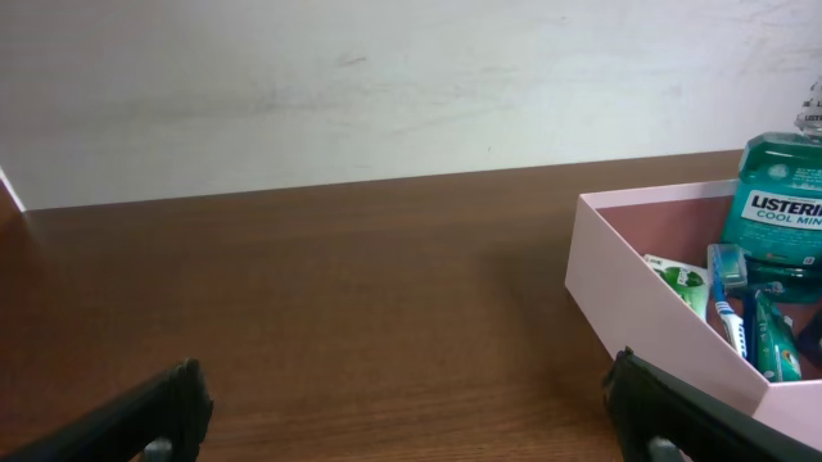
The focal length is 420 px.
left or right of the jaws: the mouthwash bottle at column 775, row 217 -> Right.
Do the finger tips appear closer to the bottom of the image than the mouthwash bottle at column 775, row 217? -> Yes.
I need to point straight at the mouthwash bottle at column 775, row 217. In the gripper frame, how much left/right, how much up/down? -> 28.3 cm to the right, then 5.9 cm down.
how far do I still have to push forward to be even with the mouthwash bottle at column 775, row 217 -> 22.4 cm.
